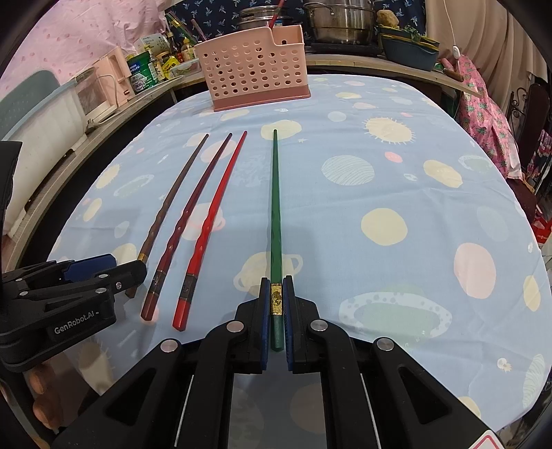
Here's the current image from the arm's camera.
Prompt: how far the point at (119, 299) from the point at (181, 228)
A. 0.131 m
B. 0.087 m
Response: B

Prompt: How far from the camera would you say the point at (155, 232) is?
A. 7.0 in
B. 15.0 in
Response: A

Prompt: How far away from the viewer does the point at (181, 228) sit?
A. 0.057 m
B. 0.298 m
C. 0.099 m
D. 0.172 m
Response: D

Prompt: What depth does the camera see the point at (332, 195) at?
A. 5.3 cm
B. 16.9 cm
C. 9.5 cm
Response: B

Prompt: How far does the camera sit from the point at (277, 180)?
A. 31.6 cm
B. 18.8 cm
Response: B

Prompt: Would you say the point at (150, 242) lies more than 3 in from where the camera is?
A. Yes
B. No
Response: A

